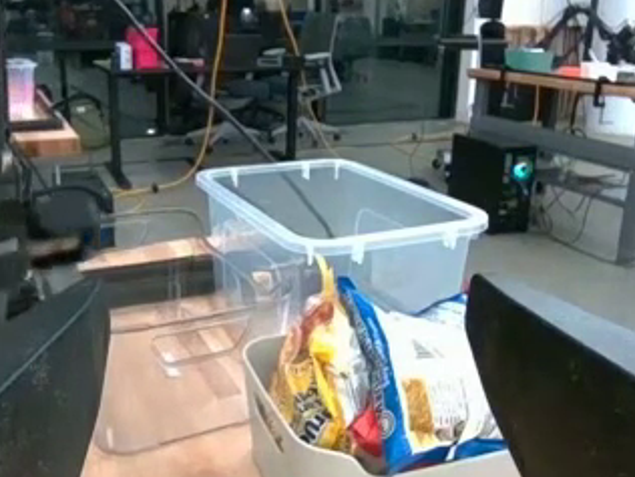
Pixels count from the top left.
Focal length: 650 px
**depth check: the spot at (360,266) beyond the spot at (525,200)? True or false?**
false

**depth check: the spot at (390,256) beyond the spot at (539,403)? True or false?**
true

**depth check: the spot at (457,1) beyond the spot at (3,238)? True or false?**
true

